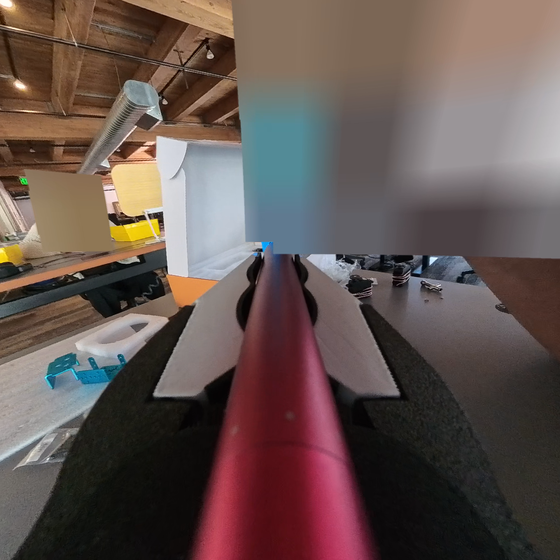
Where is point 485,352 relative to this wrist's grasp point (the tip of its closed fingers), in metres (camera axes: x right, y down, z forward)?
(0.267, 0.108, 0.153)

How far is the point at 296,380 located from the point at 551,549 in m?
0.242

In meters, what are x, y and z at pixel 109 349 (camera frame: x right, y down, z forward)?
(-0.293, 0.120, 0.404)

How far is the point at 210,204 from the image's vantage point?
56.3cm

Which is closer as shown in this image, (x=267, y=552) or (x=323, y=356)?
(x=267, y=552)

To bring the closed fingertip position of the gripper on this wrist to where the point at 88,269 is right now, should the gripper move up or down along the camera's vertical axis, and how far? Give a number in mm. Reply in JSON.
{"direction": "up", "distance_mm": 38}

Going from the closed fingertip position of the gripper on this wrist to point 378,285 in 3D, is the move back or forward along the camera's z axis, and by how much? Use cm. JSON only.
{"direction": "forward", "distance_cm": 37.6}

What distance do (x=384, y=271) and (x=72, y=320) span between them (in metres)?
3.391

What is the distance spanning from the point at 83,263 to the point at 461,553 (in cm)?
130.6

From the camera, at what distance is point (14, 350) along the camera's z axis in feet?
6.785

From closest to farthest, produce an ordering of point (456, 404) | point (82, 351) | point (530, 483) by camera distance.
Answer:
point (456, 404)
point (530, 483)
point (82, 351)

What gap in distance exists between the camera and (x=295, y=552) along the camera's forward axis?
3.7 cm

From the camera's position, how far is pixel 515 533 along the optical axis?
0.042 metres

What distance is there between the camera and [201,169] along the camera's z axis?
19.34 inches

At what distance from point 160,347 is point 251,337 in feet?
0.105

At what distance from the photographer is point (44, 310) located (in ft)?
9.617

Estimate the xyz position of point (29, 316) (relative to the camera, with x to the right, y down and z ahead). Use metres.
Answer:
(-3.009, 0.432, 2.820)

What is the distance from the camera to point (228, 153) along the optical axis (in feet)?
1.732

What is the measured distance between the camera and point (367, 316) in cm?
8.9

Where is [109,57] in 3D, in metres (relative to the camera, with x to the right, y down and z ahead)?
(-2.883, -3.771, 3.974)

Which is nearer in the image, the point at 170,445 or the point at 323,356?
the point at 170,445

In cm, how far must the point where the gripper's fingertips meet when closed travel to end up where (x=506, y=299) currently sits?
22.2

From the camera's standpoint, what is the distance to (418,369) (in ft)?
0.229

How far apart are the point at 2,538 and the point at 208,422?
0.309 metres

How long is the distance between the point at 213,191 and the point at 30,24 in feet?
16.775

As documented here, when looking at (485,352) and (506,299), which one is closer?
(506,299)

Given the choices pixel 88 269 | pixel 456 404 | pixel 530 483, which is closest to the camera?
pixel 456 404
